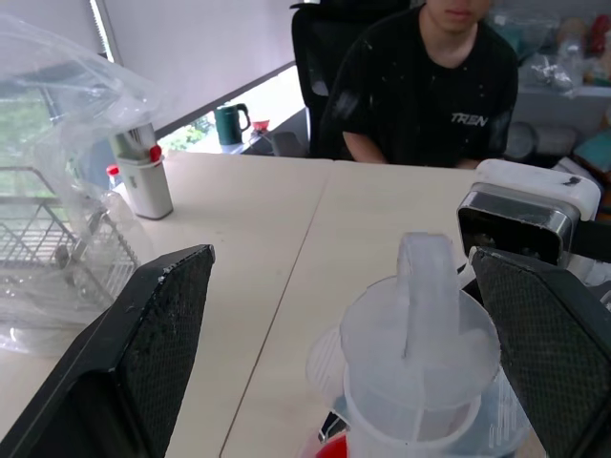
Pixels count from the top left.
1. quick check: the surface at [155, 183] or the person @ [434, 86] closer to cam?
the surface at [155, 183]
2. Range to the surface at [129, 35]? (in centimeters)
around 93.1cm
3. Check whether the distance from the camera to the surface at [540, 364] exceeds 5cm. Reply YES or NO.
YES
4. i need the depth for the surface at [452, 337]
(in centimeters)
around 9.0cm
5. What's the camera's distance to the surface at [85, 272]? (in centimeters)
around 32.0cm
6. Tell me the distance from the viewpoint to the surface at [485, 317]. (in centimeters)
around 9.4cm
